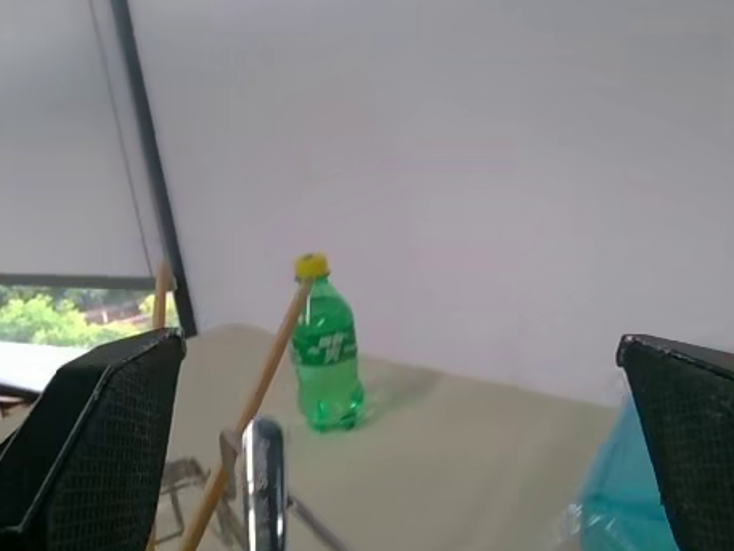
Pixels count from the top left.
[request] what is distance of point [678, 367] to the camera
[reply] approximately 0.090 m
[request] From where this photo was taken, how far away is point [148, 493]?
[reply] approximately 0.080 m
[request] Determine the additional camera distance of point [175, 233] over point [347, 416].
[reply] approximately 0.454 m
[request] Which object has the greater depth, point [729, 484] or point [156, 191]?
[reply] point [156, 191]
[request] I need to know: is point [140, 386] over 0.05 m from the camera?
[reply] yes
